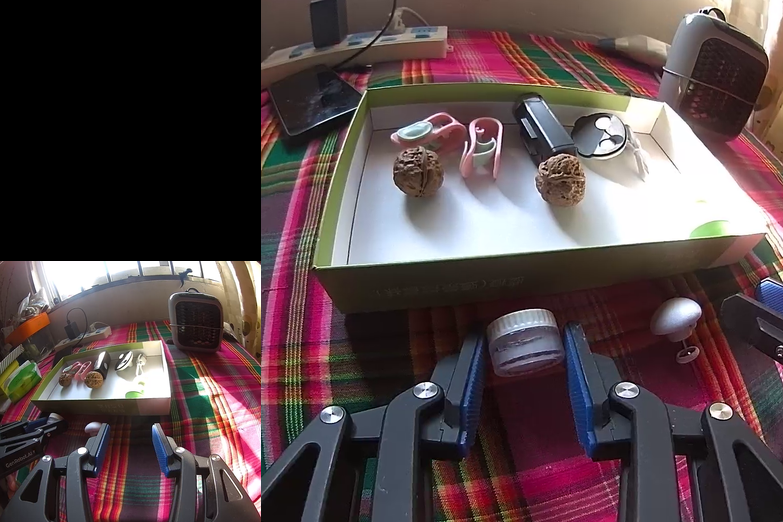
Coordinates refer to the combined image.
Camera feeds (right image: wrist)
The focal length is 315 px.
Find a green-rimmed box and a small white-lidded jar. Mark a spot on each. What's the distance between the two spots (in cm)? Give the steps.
Green-rimmed box: at (524, 278), depth ≈ 12.4 cm
Small white-lidded jar: at (524, 340), depth ≈ 10.6 cm
Gap in the image plane ≈ 2.0 cm
Depth gap = 12.4 − 10.6 = 1.8 cm
Straight-line distance = √(gap in the image plane² + depth gap²) = √(2.0² + 1.8²) = 2.7 cm
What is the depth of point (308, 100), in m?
0.210
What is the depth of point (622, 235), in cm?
17.8
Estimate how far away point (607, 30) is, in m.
0.473
